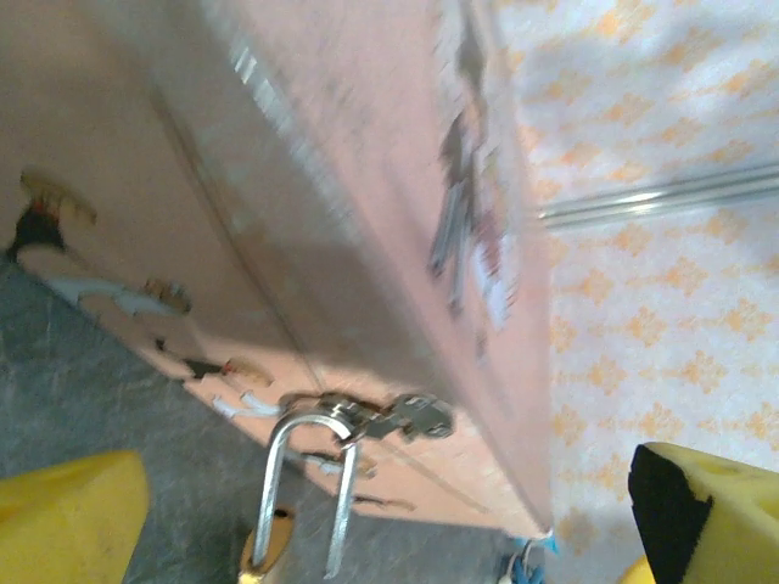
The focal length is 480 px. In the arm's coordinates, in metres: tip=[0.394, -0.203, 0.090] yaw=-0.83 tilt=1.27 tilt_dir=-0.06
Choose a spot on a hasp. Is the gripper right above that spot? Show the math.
Hasp: pixel (402, 417)
Spot straight below the gripper: (389, 470)
Gap right in the picture ≈ 0.025 m
Gap up in the picture ≈ 0.010 m
Picture right, in the arm's axes = (cos(yaw), sin(yaw)) = (cos(-0.83), sin(-0.83)) = (0.675, -0.738)
Picture up, in the arm's axes = (-sin(yaw), cos(yaw)) = (0.738, 0.675)
Move = gap right × picture right + gap up × picture up = 0.025 × (0.675, -0.738) + 0.010 × (0.738, 0.675) = (0.024, -0.012) m
New position = tip + move = (0.394, -0.203) + (0.024, -0.012) = (0.418, -0.215) m
Distance to move = √(0.024² + (-0.012)²) = 0.027 m
Lined up (within 0.02 m)? 0.027 ≥ 0.02, so no
